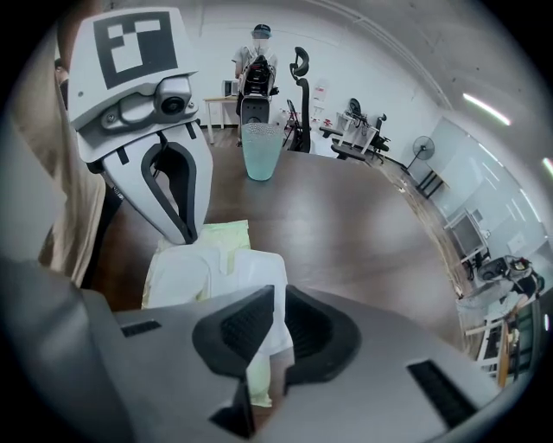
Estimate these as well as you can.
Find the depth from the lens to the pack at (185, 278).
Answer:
Around 9.2cm
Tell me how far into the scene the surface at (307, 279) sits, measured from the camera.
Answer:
Around 16.4cm
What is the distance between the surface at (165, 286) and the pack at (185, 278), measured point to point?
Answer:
Around 2.0cm
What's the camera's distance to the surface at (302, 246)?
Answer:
Around 19.3cm
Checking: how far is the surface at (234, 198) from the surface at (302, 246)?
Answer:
Around 14.5cm
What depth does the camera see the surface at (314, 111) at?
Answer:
Around 223.8cm
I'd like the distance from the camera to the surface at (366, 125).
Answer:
Around 223.9cm
